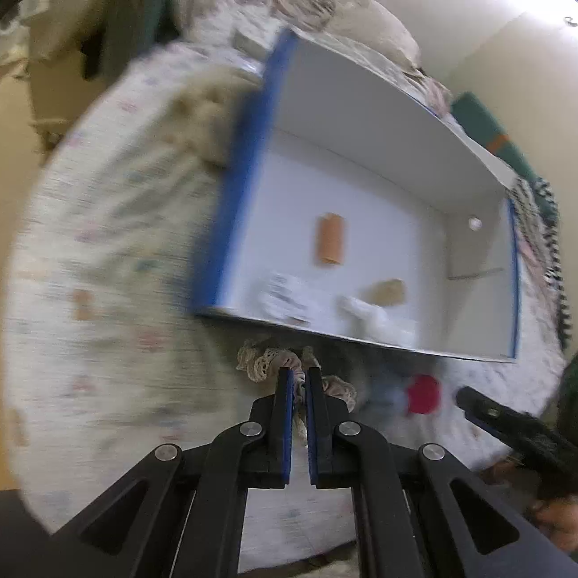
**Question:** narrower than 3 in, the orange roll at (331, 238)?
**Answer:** Yes

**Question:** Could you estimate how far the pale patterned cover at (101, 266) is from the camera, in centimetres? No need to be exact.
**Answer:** 18 cm

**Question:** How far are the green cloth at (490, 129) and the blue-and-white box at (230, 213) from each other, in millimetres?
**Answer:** 1557 mm

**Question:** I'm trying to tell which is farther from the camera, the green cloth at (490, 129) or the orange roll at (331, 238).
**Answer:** The green cloth

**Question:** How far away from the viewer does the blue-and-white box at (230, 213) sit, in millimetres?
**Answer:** 123 mm

